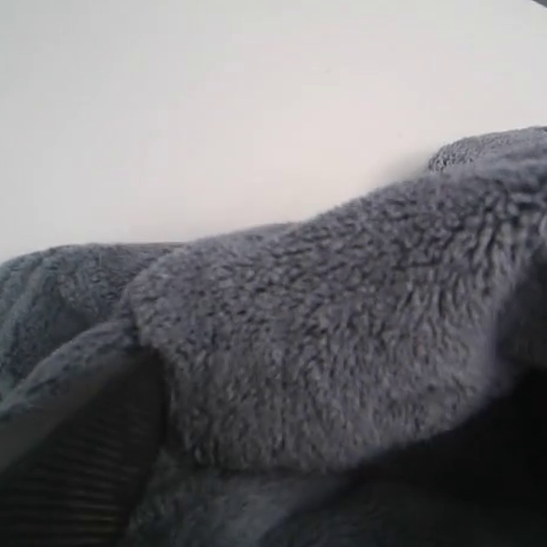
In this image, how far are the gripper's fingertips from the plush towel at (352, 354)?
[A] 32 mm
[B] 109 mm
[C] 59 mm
[A]
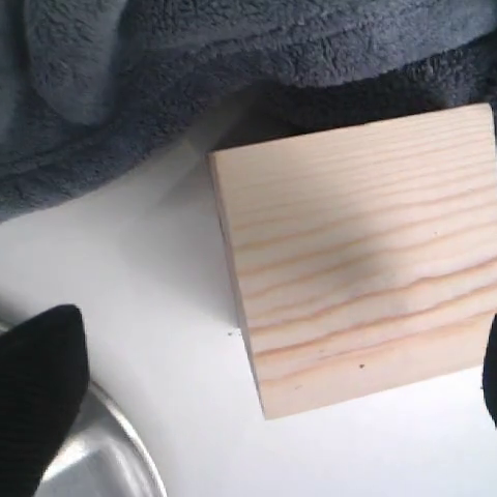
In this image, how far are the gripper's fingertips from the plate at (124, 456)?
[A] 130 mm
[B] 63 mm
[A]
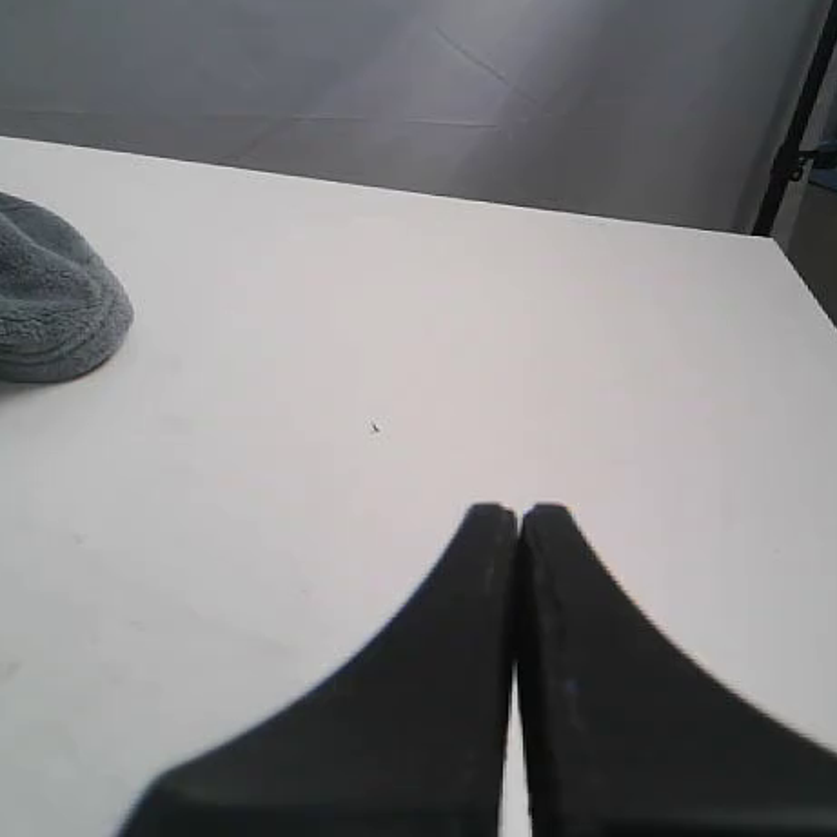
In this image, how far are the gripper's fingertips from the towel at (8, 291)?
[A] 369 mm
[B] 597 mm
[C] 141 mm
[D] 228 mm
[A]
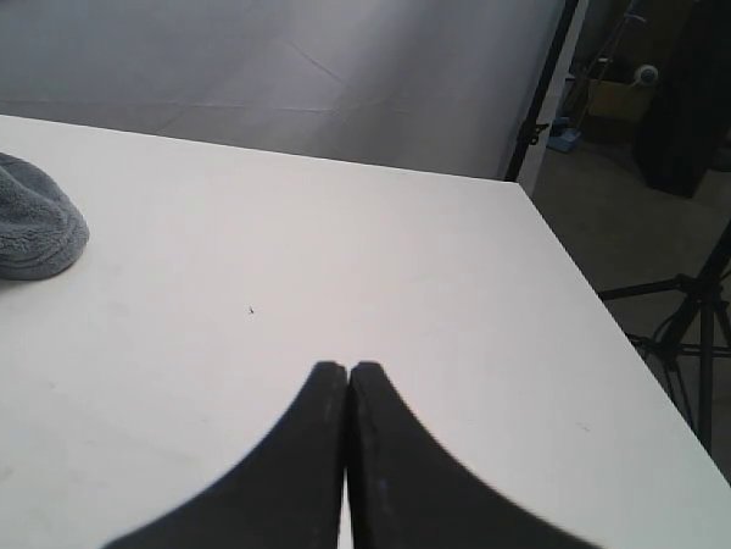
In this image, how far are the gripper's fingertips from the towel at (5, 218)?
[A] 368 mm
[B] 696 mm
[A]
